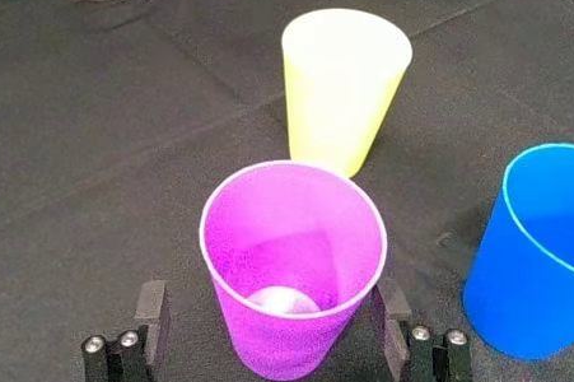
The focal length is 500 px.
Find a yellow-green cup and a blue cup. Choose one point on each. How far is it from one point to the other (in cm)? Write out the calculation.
Yellow-green cup: pixel (330, 71), depth ~ 22.6 cm
Blue cup: pixel (554, 278), depth ~ 16.8 cm
Gap across the image ~ 10.1 cm
Depth gap = 22.6 - 16.8 = 5.8 cm
Distance = sqrt(gap across the image**2 + depth gap**2) = sqrt(10.1**2 + 5.8**2) = 11.6 cm
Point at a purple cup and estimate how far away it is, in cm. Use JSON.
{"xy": [293, 241], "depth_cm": 22.2}
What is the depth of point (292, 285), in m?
0.241
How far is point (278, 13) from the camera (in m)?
0.423
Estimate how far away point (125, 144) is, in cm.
31.4
